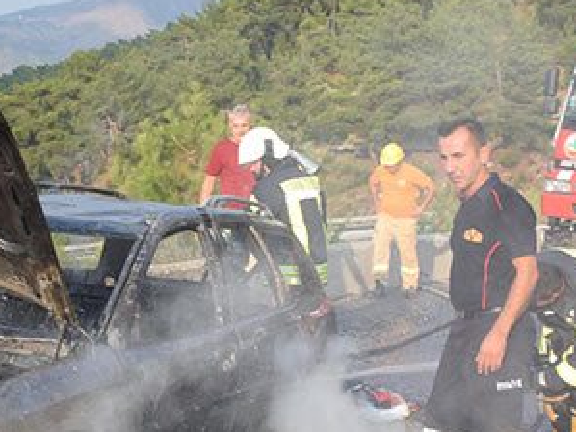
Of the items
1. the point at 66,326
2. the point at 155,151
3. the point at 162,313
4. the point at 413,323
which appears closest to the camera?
the point at 66,326

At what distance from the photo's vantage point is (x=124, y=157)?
64.0 ft

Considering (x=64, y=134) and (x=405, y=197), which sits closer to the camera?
(x=405, y=197)

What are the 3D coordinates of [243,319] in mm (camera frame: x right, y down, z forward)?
(-214, 498, 5984)

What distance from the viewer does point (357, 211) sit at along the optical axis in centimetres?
3337

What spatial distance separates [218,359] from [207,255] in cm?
53

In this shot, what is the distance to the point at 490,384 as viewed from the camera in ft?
18.5

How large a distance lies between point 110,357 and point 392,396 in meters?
2.74

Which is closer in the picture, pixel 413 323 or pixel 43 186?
pixel 43 186

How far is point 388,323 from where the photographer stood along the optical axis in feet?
39.2

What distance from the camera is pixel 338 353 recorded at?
705 cm

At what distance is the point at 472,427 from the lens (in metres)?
5.67

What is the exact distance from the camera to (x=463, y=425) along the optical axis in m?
5.70

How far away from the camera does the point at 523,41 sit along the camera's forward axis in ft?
135

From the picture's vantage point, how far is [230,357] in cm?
575

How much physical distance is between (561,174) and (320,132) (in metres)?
26.1

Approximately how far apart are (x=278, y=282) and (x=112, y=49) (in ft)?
168

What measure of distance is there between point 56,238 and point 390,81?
35145 mm

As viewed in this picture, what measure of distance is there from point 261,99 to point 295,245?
121 ft

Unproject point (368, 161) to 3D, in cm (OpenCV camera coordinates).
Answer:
(249, -171, 4002)

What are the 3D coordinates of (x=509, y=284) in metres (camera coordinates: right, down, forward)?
(0.98, 0.31, 5.76)

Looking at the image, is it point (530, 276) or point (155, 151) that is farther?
point (155, 151)

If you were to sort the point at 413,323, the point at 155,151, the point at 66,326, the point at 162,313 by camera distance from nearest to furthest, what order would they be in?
the point at 66,326, the point at 162,313, the point at 413,323, the point at 155,151
